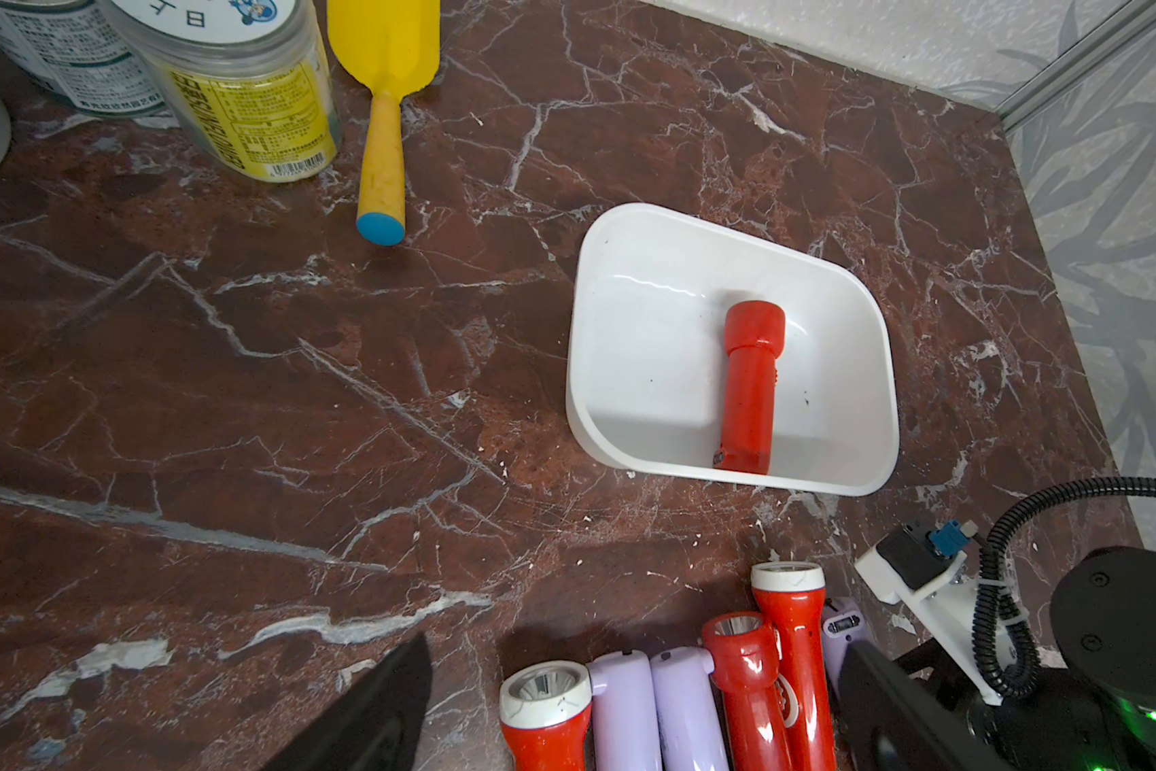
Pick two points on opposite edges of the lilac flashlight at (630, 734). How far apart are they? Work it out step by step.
Physical size ≈ 3.5 cm
Opposite edges: (594, 737), (657, 732)
Size in the image = sqrt((657 - 594)^2 + (737 - 732)^2) = 63 px
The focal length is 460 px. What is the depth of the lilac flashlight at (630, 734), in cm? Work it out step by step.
Depth = focal length * physical size / size in the image = 460 * 3.5 / 63 = 25.6 cm
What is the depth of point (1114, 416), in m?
0.60
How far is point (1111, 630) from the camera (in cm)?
18.1
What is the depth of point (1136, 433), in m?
0.59
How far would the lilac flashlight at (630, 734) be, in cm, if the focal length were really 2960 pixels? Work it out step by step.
Depth = focal length * physical size / size in the image = 2960 * 3.5 / 63 = 164.4 cm
